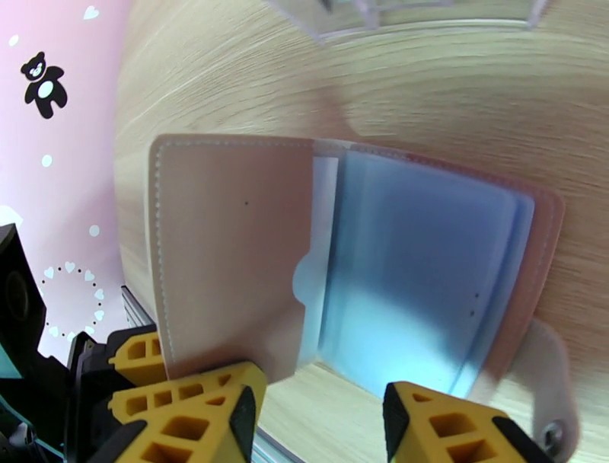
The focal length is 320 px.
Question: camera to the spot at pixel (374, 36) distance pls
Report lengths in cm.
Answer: approximately 10.6 cm

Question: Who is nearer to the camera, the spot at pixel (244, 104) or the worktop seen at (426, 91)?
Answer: the worktop seen at (426, 91)

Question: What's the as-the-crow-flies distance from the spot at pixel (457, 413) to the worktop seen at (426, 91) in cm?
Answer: approximately 10.1 cm

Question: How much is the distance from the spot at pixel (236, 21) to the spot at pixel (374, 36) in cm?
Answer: approximately 11.0 cm

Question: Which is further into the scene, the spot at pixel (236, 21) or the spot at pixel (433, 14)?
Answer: the spot at pixel (236, 21)

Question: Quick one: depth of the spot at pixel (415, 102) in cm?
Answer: approximately 10.2 cm

